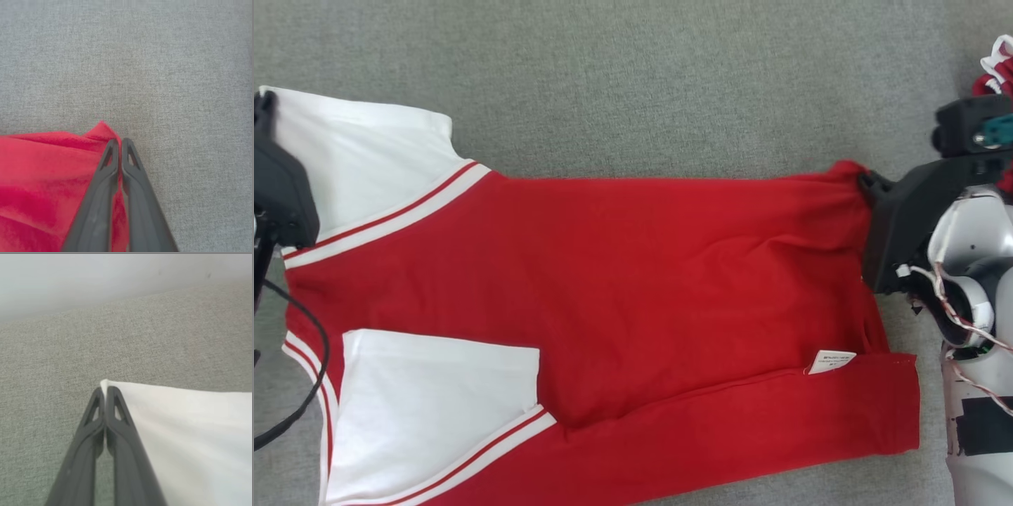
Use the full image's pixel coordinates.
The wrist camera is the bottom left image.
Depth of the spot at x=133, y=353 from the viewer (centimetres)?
Approx. 17.5 cm.
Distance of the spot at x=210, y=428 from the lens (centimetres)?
Approx. 14.0 cm.
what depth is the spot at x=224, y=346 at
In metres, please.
Approx. 0.178 m.
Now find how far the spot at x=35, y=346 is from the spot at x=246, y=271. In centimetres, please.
Approx. 38.5 cm.
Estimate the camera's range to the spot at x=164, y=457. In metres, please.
Approx. 0.129 m.
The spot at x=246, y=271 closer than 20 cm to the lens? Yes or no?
No.
